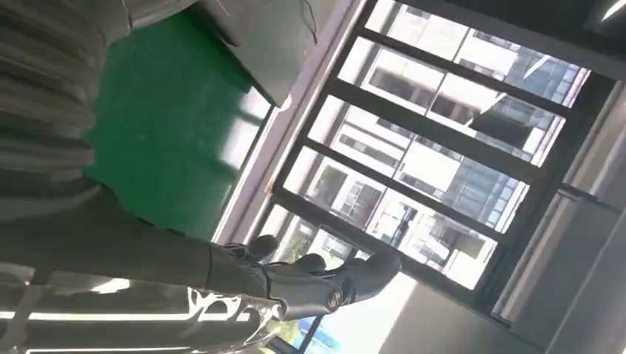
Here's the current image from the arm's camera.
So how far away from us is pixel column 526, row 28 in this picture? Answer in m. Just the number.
0.39
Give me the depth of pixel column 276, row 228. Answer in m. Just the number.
3.09
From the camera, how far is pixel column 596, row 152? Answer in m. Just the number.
2.45
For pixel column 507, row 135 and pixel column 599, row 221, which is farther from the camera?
pixel column 507, row 135
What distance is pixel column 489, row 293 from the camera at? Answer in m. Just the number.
2.50
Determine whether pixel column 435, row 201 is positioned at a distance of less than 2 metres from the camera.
No
